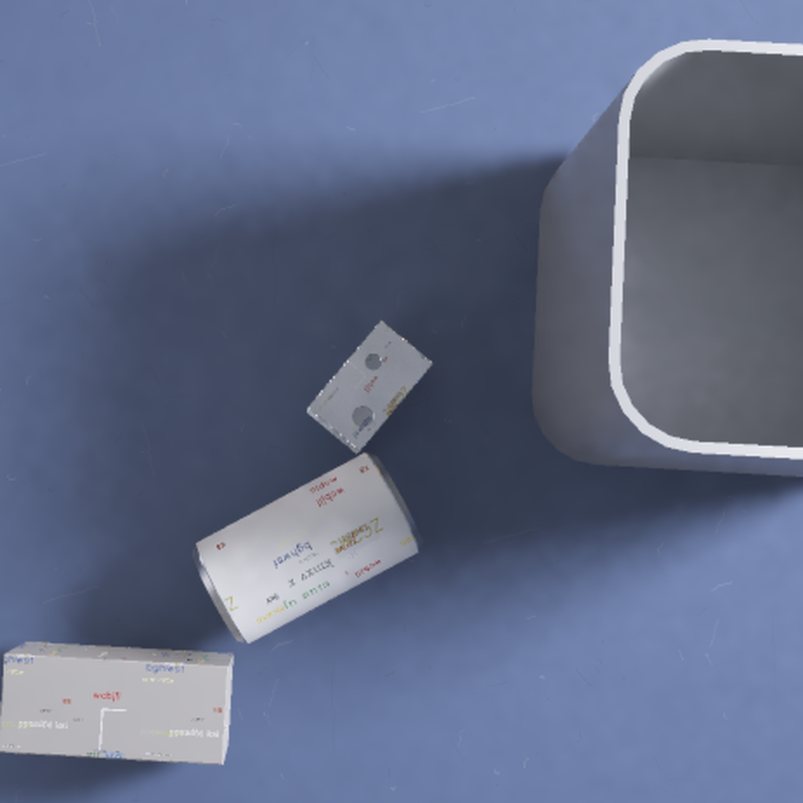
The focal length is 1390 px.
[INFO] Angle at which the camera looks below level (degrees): 84
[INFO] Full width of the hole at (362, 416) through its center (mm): 13
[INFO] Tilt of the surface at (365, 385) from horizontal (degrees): 0
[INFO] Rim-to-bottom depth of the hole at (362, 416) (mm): 4
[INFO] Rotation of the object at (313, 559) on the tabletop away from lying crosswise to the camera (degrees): 28
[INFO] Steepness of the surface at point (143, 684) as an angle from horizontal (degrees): 0
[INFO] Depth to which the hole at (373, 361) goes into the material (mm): 4
